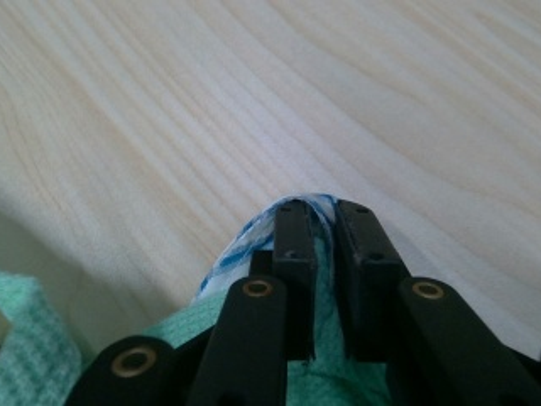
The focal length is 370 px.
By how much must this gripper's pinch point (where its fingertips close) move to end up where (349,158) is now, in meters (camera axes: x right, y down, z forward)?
(0.014, -0.024, 0.011)

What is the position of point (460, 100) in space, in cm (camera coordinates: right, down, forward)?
(6.8, -3.7, 12.8)

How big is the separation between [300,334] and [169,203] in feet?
0.22

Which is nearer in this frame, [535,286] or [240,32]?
[535,286]

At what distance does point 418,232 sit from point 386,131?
0.120 ft

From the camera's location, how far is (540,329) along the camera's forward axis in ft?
0.35

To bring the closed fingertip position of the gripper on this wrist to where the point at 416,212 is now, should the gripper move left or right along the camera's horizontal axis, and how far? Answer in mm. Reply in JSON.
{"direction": "right", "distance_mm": 35}

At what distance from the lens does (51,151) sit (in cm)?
12.8

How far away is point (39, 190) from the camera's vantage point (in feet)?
0.41

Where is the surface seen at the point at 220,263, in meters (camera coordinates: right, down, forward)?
(-0.014, 0.016, 0.101)

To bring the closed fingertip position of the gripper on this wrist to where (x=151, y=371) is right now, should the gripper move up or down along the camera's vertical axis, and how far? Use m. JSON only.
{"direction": "down", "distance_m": 0.016}

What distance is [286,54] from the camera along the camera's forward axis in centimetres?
13.6

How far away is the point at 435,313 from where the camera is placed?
0.06 metres

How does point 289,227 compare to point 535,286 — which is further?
point 535,286

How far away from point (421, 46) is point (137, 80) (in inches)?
4.17

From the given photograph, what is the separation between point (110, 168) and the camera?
0.410 feet

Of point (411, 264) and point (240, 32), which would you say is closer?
point (411, 264)

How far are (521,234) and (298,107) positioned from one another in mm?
84

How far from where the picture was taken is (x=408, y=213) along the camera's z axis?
0.384ft

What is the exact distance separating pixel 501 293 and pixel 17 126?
0.557 feet

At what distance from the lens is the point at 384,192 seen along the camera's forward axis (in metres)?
0.12

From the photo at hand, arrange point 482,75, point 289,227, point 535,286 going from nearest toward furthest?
point 289,227 → point 535,286 → point 482,75

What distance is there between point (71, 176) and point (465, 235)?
13.0cm

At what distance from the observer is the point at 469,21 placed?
13.8 centimetres

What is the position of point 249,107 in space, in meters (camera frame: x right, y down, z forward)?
(-0.007, -0.034, 0.130)

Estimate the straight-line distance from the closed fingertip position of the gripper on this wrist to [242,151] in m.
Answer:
0.04

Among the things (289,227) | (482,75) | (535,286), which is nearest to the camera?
(289,227)
